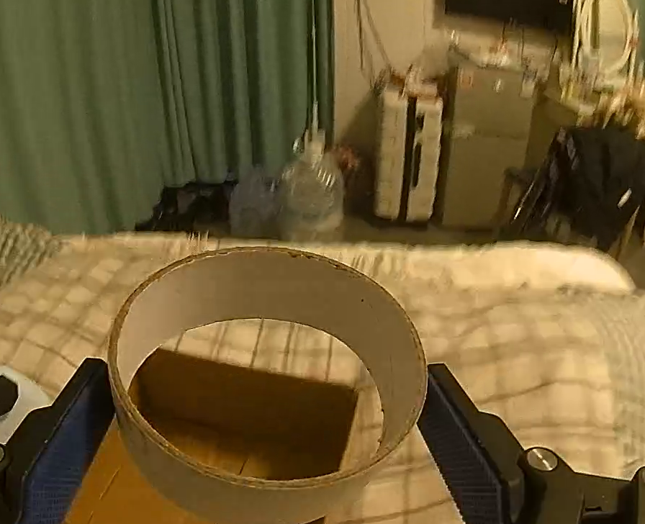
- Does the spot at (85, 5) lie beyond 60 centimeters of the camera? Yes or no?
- yes
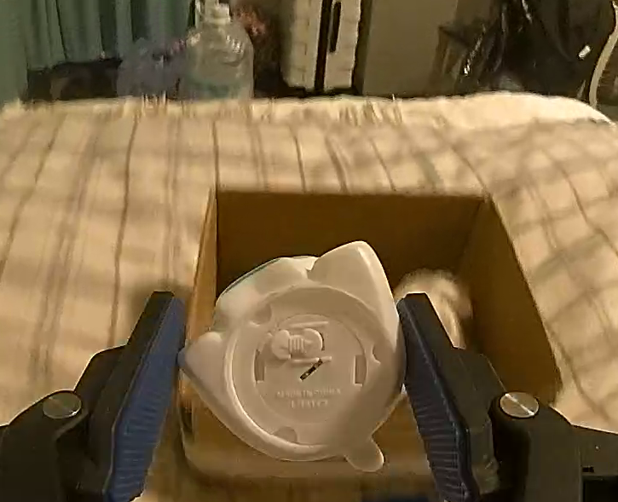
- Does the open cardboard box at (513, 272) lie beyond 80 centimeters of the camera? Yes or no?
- no
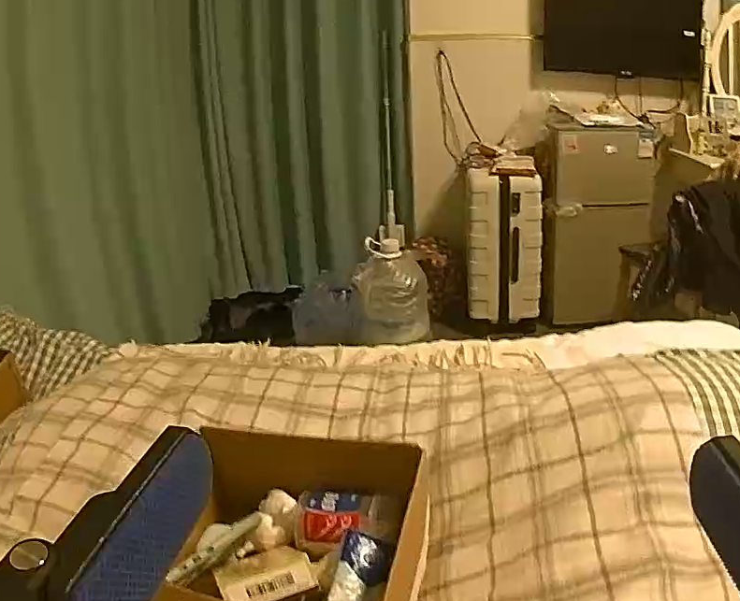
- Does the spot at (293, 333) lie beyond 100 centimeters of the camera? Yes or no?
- yes
